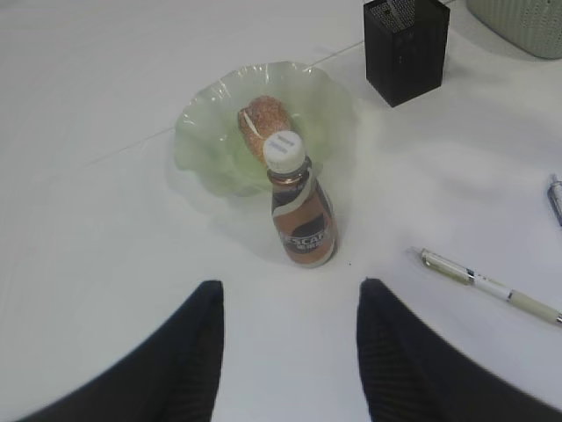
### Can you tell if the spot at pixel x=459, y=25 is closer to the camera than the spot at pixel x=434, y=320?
no

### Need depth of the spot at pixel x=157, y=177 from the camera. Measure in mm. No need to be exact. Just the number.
573

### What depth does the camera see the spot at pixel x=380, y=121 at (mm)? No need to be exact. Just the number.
547

